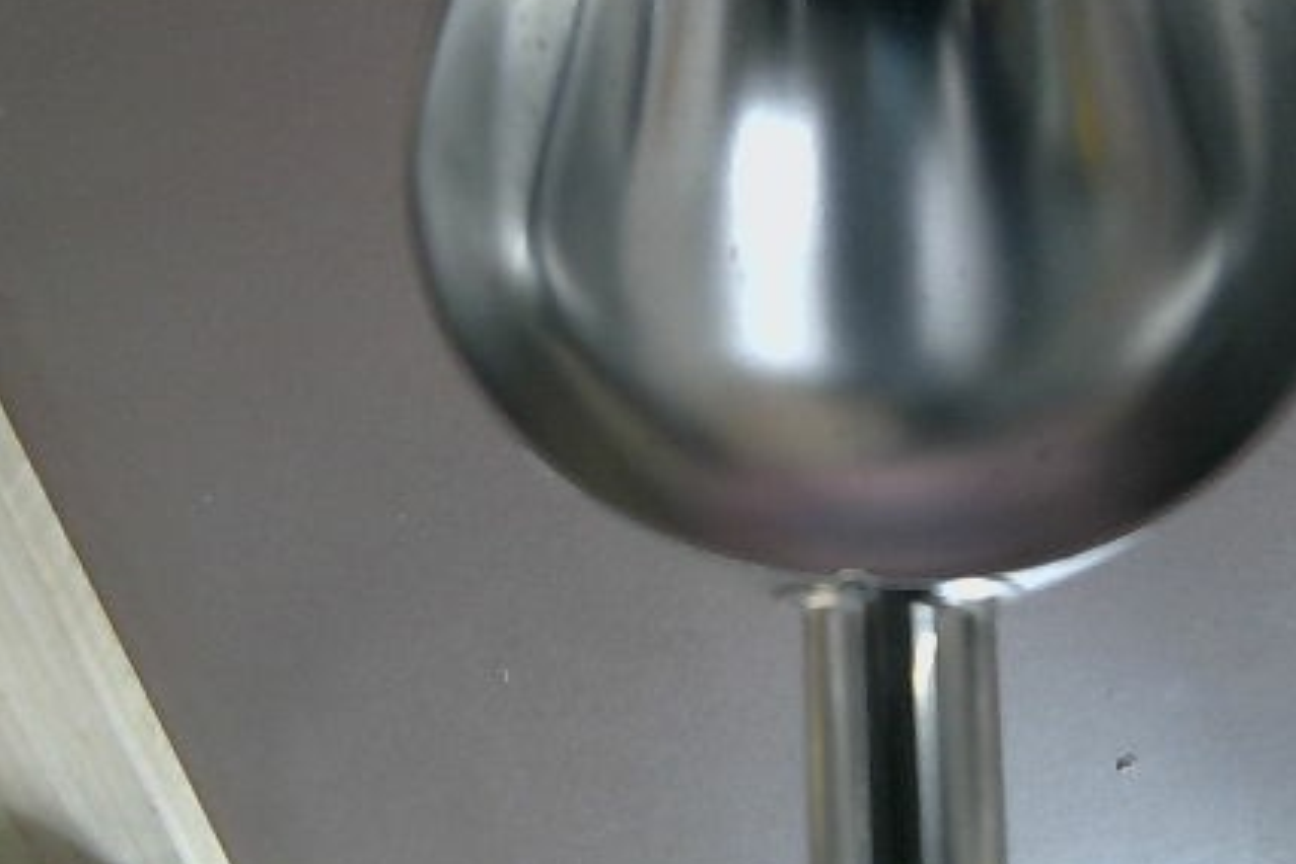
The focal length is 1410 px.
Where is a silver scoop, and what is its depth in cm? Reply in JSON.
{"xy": [886, 138], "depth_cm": 12.4}
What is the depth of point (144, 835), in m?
0.378
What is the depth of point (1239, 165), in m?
0.135
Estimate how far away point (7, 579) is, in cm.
32.8
